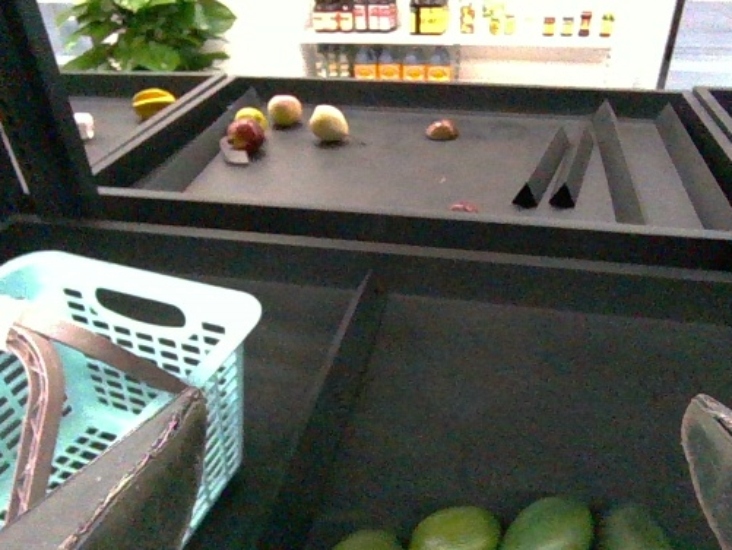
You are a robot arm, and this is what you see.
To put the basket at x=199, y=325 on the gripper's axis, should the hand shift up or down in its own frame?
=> Move the gripper down.
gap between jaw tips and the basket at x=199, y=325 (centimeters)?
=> That's about 43.3cm.
